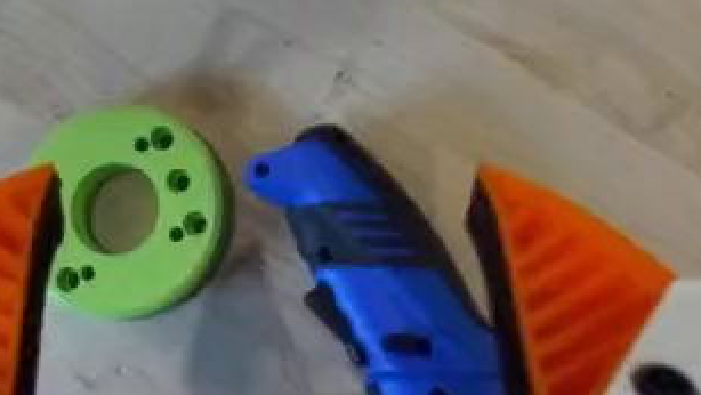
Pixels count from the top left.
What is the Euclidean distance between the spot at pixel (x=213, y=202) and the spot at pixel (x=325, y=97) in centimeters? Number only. 6.3
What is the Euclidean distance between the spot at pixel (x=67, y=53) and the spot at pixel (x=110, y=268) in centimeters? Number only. 10.5
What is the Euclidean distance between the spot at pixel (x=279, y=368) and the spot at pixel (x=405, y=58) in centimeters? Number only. 13.1
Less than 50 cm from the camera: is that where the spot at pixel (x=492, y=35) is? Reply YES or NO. YES
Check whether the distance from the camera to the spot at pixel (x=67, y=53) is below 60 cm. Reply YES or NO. YES
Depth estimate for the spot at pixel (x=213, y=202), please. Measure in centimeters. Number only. 31.5
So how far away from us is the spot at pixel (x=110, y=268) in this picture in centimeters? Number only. 31.4
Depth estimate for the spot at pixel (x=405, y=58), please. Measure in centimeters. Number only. 33.7
